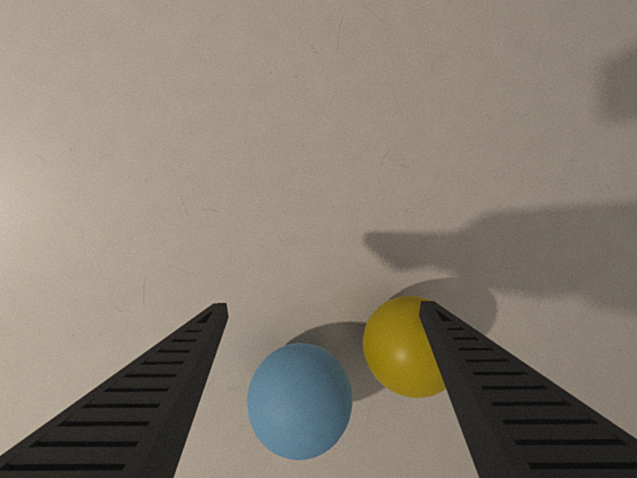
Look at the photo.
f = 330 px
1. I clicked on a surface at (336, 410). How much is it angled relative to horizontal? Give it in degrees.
36
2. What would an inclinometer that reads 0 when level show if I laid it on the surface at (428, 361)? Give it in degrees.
21
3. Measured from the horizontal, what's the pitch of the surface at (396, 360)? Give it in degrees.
48
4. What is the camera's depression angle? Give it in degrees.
70
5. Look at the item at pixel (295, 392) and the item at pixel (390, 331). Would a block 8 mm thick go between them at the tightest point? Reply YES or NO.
YES
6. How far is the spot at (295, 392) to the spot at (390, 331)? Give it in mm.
57
